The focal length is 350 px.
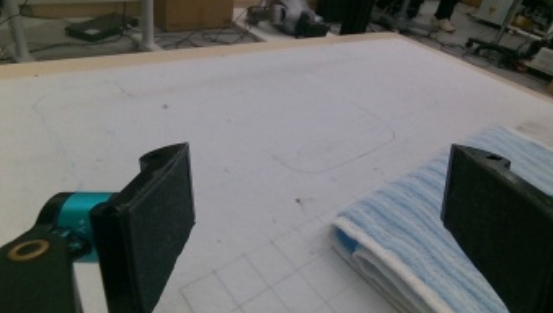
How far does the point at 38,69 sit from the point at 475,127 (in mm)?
462

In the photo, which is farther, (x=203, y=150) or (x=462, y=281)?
(x=203, y=150)

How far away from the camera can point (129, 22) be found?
214.1 cm

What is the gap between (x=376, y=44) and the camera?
612mm

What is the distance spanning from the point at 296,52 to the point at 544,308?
46.5 cm

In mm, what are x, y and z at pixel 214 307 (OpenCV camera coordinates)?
(-30, 73, 173)

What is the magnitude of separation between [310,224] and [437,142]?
0.20m

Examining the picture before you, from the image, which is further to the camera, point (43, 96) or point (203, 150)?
point (43, 96)

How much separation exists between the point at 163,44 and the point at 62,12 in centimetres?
65.6

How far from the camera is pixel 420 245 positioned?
22.8 centimetres

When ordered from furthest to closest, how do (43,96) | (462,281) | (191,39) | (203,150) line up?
(191,39) > (43,96) > (203,150) > (462,281)

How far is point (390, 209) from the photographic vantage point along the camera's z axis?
0.25 meters

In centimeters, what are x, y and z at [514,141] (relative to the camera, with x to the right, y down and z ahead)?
(25.9, -1.7, 37.7)

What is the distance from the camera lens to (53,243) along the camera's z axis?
6.3cm

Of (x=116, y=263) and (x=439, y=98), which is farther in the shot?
(x=439, y=98)

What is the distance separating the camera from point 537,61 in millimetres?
2892

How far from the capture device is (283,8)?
2.40 metres

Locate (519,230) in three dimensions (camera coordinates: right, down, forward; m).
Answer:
(0.049, 0.015, 0.070)

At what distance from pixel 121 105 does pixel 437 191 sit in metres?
0.27

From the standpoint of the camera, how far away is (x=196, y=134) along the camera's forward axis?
0.29 meters

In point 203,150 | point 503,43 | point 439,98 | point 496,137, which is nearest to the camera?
point 203,150

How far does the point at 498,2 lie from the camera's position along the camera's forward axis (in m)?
3.66

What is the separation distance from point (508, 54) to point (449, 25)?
68.3 cm
